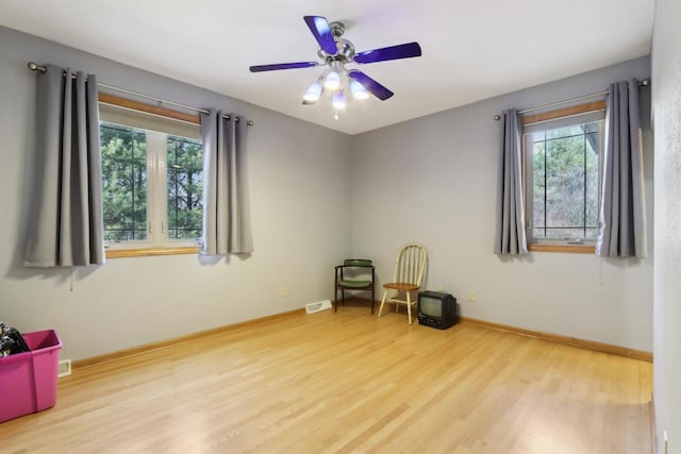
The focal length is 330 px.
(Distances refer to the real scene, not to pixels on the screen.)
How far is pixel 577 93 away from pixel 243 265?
3.84m

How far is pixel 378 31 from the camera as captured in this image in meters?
2.43

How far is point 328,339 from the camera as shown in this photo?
11.0ft

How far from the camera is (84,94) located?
2617 millimetres

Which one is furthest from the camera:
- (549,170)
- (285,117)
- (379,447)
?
(285,117)

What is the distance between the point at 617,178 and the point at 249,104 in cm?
372

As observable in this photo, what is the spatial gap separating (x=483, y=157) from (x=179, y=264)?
3478 millimetres

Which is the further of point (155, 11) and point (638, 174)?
point (638, 174)

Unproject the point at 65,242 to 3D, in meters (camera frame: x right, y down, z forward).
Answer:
(-2.11, 0.12, 2.51)

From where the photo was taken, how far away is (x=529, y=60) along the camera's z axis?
2.84 meters

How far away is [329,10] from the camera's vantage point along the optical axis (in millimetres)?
2199

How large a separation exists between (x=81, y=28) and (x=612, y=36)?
155 inches

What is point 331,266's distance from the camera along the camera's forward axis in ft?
15.9

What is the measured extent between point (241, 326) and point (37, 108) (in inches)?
104

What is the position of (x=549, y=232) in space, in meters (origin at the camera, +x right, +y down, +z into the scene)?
(2.17, 0.06, 3.40)

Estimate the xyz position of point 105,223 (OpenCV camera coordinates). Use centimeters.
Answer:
(-209, -3, 292)

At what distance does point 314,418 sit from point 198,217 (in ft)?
7.94

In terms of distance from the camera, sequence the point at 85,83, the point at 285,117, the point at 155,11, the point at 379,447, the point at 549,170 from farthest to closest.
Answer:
the point at 285,117 → the point at 549,170 → the point at 85,83 → the point at 155,11 → the point at 379,447

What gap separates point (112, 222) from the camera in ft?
9.67

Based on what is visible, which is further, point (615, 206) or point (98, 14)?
point (615, 206)

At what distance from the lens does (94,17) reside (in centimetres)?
227

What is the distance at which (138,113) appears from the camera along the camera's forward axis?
3016mm

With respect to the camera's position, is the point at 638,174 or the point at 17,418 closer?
the point at 17,418
